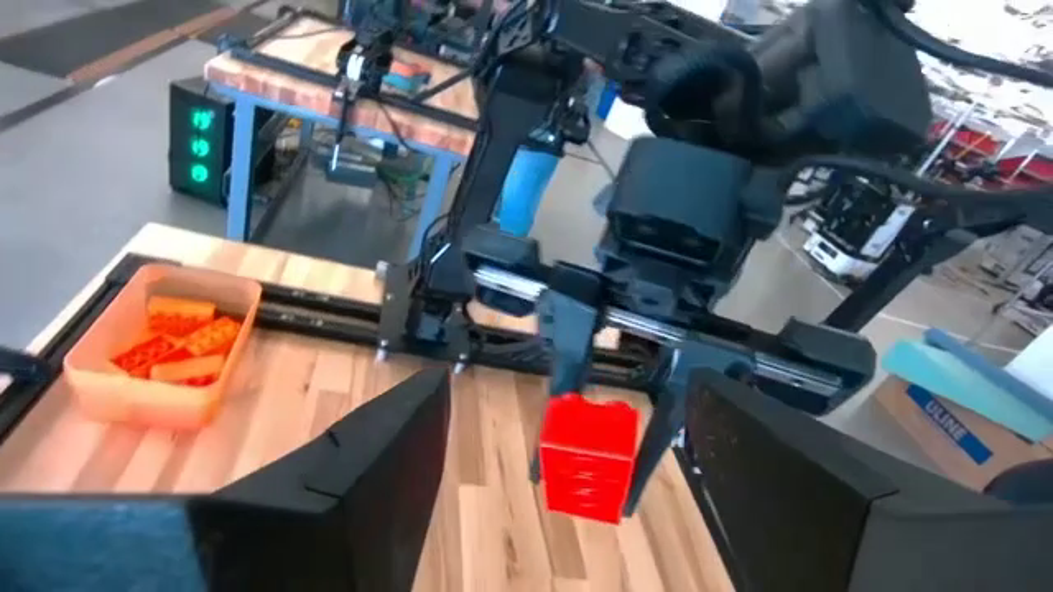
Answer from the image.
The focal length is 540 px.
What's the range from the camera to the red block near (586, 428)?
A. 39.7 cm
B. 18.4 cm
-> B.
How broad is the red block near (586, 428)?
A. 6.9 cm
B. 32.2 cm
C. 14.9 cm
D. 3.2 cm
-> D.
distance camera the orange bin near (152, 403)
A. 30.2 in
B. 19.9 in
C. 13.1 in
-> B.
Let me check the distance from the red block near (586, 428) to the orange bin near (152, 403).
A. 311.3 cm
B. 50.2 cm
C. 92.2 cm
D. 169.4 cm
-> B.
